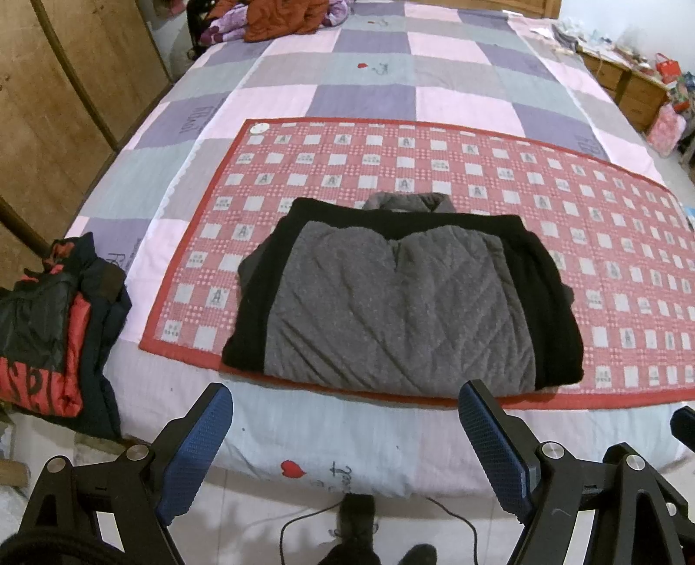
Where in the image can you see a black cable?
(296, 519)

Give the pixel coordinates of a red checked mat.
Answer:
[608, 243]

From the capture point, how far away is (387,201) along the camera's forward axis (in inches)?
20.49

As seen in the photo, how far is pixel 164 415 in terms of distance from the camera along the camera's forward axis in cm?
39.2

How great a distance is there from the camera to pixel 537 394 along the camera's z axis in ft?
1.19
